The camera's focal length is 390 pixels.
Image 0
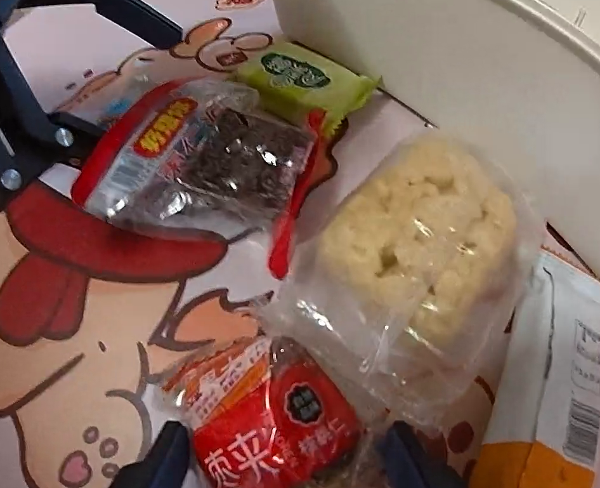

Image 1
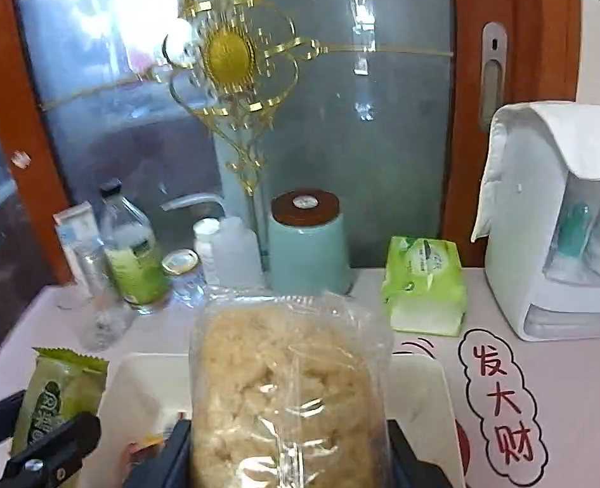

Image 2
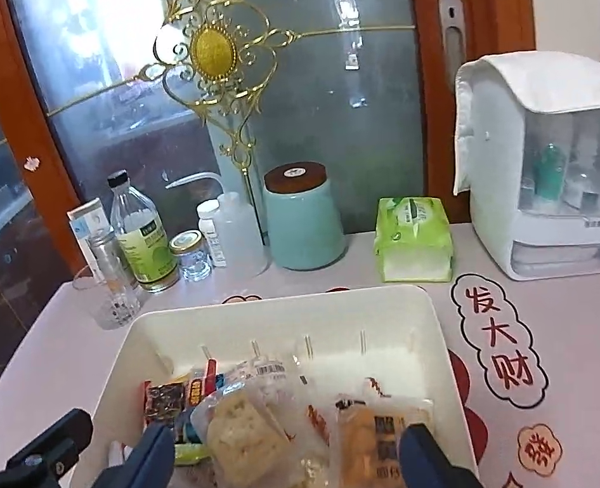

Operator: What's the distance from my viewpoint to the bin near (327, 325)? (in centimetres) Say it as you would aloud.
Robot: Forty centimetres.
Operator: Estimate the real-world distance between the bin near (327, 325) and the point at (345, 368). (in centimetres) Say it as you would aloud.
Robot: Five centimetres.
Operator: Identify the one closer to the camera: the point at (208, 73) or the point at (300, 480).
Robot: The point at (300, 480).
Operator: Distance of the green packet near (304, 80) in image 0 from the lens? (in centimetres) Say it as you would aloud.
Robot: Seventeen centimetres.
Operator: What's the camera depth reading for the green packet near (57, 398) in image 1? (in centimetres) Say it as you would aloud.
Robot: Fourteen centimetres.
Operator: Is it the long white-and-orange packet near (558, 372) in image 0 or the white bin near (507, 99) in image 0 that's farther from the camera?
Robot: The white bin.
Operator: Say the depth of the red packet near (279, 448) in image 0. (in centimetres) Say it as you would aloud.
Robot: Eight centimetres.
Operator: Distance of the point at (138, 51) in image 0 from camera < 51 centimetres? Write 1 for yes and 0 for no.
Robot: 1
